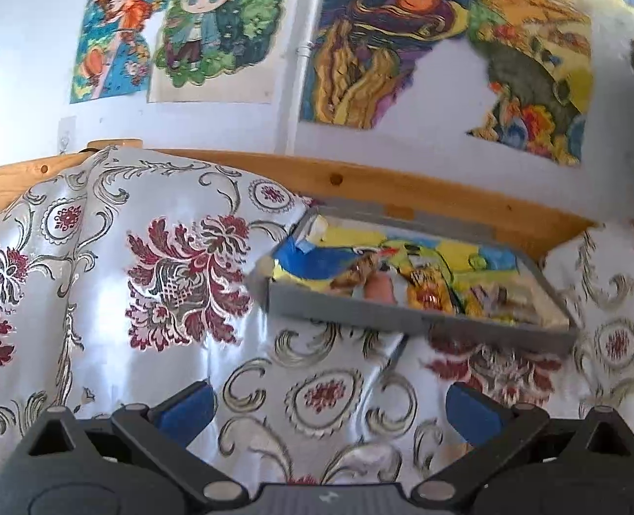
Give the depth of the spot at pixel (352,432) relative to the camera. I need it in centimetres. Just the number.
26.0
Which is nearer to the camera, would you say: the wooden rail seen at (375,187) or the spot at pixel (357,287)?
spot at pixel (357,287)
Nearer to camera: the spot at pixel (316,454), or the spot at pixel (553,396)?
spot at pixel (316,454)
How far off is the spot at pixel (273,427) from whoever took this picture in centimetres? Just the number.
27.1
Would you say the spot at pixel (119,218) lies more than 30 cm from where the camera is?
Yes
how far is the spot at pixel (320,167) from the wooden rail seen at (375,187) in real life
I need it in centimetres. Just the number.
9.3
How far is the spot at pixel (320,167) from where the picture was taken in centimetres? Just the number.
56.7
